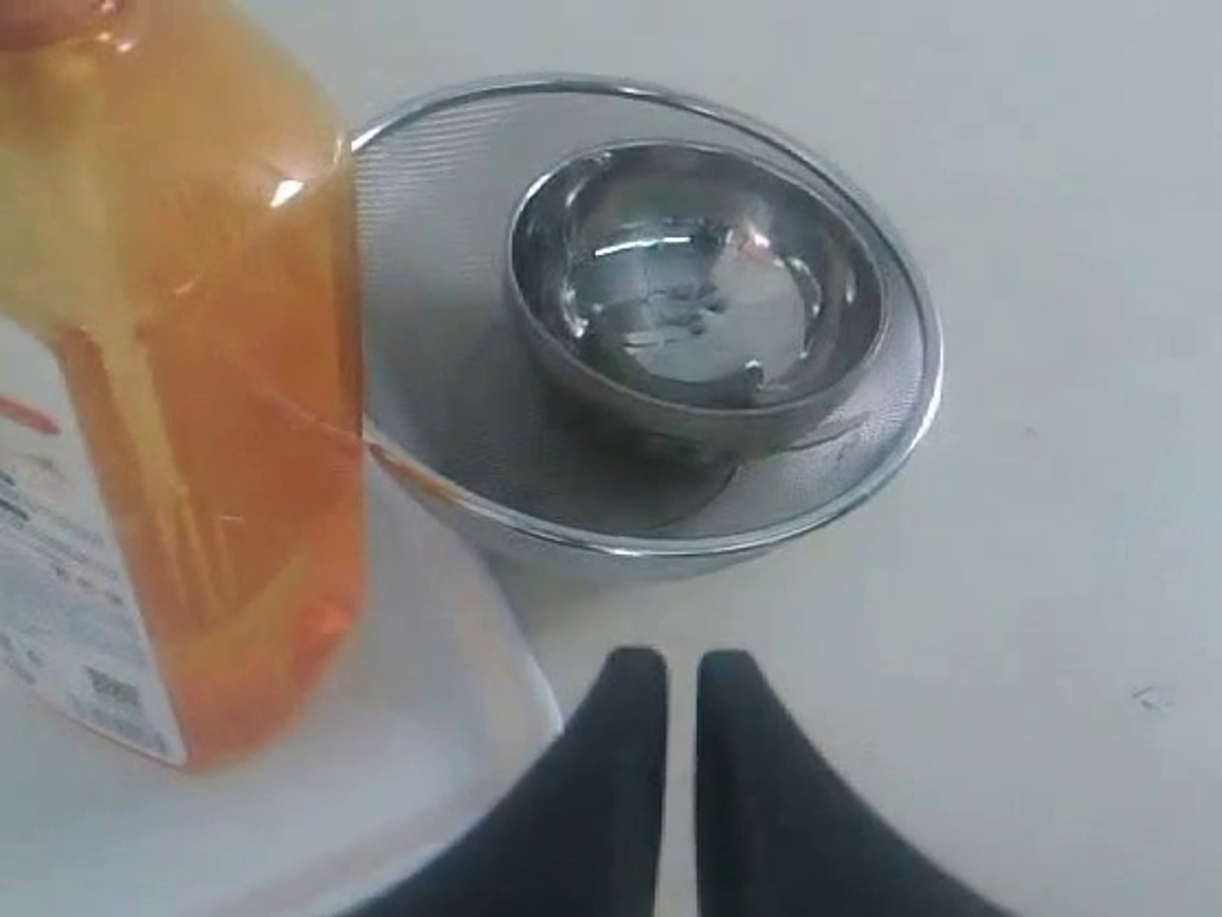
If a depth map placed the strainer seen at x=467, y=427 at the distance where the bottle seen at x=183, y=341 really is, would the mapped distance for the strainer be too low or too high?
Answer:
Too low
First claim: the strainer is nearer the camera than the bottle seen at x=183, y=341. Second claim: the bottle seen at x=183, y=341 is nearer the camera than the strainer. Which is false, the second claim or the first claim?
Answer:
The first claim
